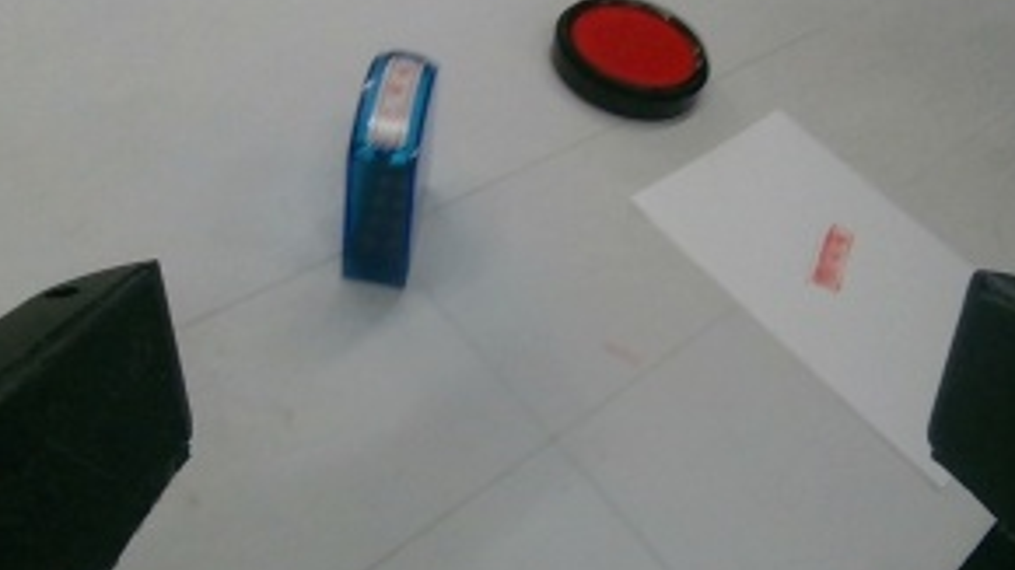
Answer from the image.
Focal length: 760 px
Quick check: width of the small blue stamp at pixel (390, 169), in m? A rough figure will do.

0.02 meters.

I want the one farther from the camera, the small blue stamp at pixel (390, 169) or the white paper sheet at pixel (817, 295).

The white paper sheet.

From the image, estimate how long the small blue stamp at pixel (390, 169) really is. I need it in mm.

70 millimeters.

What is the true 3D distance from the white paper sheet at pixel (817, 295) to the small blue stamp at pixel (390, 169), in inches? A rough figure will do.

7 inches.

